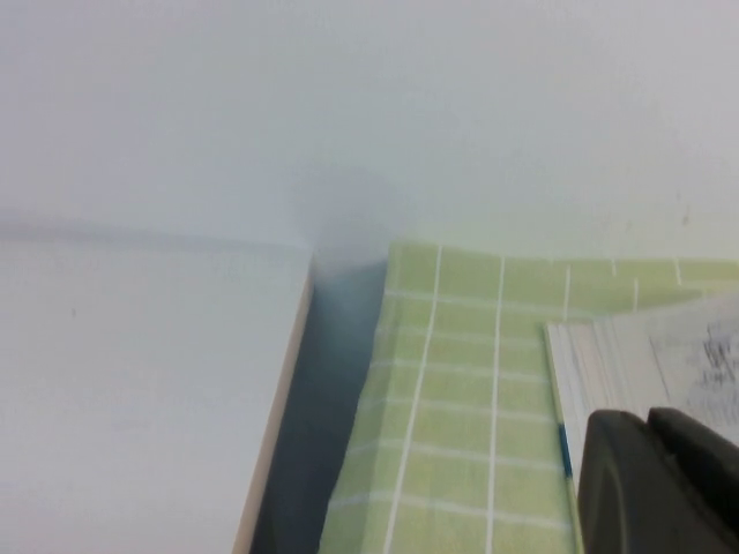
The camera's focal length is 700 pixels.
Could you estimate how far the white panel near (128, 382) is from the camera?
18.8 in
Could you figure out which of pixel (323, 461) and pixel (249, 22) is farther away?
Pixel (323, 461)
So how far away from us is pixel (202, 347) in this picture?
20.1 in
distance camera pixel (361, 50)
21.0 in
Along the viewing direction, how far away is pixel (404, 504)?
14.5 in
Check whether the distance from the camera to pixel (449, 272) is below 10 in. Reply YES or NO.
NO
